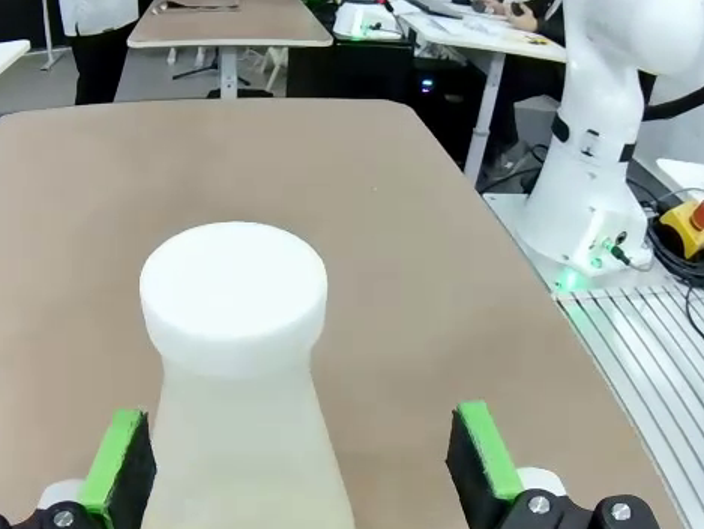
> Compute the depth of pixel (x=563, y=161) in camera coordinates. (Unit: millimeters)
Looks like 649 millimeters.
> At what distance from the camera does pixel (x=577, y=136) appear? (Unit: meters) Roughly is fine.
Its depth is about 0.62 meters.
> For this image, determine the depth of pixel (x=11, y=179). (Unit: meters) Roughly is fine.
Pixel (x=11, y=179) sits about 0.50 meters away.
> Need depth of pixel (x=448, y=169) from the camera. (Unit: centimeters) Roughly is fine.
It's about 60 centimeters away.
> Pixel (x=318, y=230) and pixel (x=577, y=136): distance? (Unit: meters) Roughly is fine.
That's roughly 0.36 meters.
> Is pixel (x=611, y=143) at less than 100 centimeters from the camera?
yes
